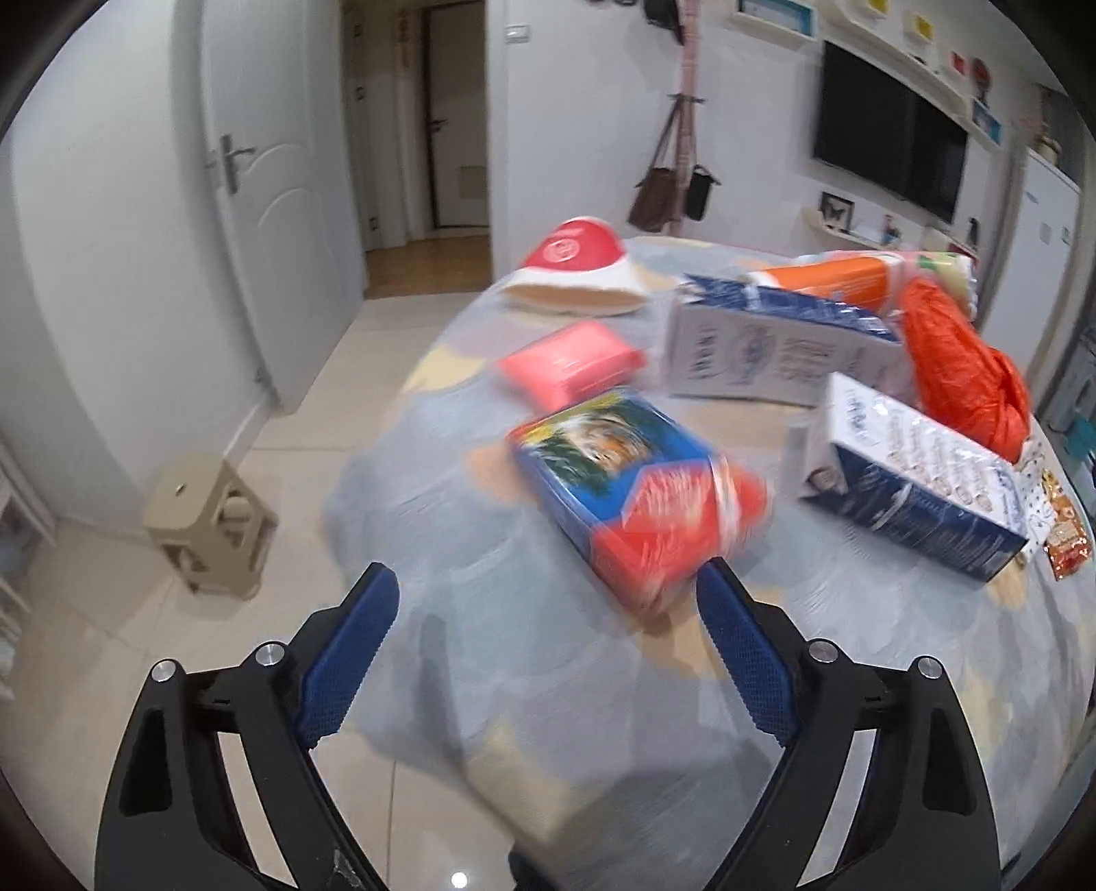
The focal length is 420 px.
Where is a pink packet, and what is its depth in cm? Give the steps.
Position in the image: (573, 360)
Edges: (515, 388), (626, 342)
Size in the image = √((626 - 515)² + (388 - 342)²) = 120 px
Physical size ≈ 5.9 cm
Depth = focal length × physical size / size in the image = 420 × 5.9 / 120 = 20.6 cm
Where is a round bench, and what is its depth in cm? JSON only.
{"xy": [549, 720], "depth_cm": 10.7}
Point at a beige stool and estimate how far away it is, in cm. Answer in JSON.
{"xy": [209, 525], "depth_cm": 70.4}
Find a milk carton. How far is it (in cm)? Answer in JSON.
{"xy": [781, 343], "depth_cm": 18.2}
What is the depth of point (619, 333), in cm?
25.2
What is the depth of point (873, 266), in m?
0.190
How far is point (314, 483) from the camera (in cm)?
110.8
